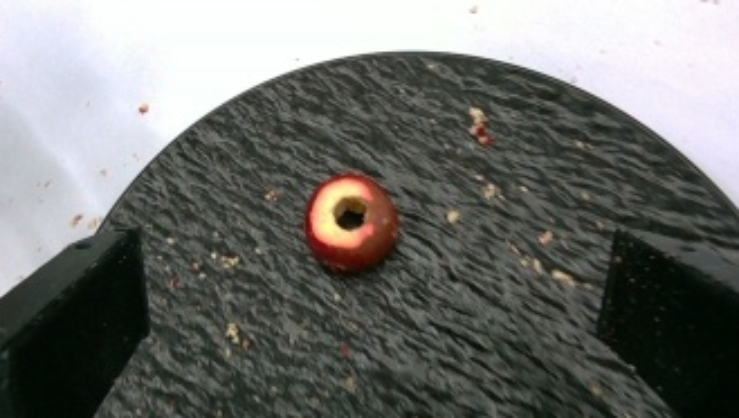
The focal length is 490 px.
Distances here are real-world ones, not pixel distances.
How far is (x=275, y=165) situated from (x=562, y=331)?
10.4 cm

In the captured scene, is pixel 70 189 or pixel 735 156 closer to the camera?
pixel 735 156

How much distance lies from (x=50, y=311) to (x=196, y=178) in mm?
109

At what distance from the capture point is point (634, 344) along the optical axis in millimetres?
89

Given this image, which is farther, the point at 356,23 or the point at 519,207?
the point at 356,23

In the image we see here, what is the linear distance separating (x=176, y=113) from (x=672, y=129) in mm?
187

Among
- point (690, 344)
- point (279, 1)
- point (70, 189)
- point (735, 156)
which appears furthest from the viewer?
point (279, 1)

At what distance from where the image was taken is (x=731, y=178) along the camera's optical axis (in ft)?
0.550

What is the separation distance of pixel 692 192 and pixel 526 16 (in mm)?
93

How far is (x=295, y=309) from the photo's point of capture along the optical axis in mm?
156

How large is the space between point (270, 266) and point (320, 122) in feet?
0.172

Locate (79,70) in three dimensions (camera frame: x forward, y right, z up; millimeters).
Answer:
(213, -135, 64)

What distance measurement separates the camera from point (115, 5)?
0.225m

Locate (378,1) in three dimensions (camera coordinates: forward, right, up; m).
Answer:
(0.208, 0.003, 0.089)

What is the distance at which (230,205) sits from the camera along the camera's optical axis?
0.542ft

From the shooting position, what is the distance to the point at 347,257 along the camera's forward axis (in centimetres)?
14.6

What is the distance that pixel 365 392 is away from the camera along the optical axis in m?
0.147

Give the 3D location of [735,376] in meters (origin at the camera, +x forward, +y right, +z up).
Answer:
(0.071, 0.050, -0.023)

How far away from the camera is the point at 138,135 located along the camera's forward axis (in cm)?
19.8

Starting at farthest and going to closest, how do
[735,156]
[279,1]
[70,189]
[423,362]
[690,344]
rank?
1. [279,1]
2. [70,189]
3. [735,156]
4. [423,362]
5. [690,344]

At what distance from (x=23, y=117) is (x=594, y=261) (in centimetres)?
23.7

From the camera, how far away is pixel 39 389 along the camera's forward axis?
58 millimetres
